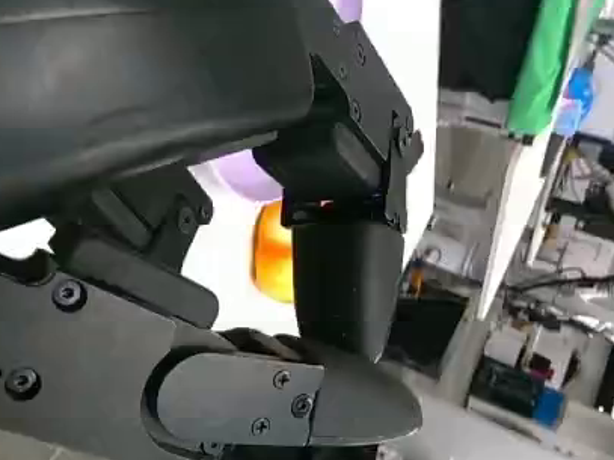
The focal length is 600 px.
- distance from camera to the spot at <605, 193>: 2.3 meters.
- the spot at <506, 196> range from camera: 1.2 meters.
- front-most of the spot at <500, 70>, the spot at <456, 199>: The spot at <500, 70>.
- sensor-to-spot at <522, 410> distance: 4.4 meters.
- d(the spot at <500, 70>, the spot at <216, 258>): 0.8 meters.
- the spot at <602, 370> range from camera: 4.4 meters.
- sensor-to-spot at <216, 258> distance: 0.4 meters.
